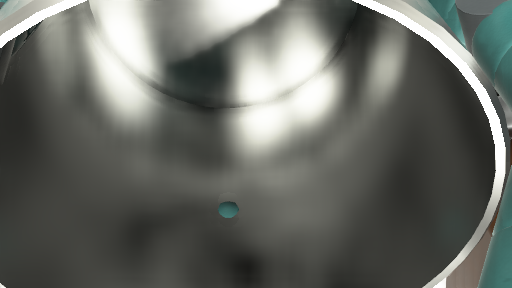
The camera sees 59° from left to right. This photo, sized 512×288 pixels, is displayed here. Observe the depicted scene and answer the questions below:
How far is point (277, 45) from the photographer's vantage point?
0.189 m

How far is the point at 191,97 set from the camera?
0.205 meters

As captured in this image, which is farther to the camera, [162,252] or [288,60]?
[288,60]

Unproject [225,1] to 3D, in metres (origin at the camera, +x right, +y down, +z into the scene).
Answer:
(-0.012, -0.056, 0.175)

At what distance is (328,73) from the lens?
192 mm

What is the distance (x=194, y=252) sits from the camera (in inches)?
5.84

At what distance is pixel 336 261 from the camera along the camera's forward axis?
0.445 feet

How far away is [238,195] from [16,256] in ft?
0.266

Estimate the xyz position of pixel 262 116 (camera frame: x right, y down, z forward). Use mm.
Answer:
(3, -12, 202)

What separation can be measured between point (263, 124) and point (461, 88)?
11.7 centimetres

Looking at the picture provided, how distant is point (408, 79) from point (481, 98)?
6.0 centimetres

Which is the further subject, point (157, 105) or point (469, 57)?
point (157, 105)

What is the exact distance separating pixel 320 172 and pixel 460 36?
0.074m

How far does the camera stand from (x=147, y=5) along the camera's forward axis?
0.175 metres

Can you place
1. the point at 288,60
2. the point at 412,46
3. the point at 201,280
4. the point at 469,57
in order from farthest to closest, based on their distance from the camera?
1. the point at 288,60
2. the point at 201,280
3. the point at 412,46
4. the point at 469,57

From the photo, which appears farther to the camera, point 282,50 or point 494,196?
point 282,50

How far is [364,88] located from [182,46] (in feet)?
0.252

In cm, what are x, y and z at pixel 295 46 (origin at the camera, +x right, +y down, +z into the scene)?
(1.7, -4.1, 19.0)

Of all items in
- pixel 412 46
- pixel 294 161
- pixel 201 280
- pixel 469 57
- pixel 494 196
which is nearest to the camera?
pixel 469 57

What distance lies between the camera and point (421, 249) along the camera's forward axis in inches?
4.47

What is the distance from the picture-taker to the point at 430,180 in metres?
0.115

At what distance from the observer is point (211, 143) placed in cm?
19.0

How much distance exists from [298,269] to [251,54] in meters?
0.094
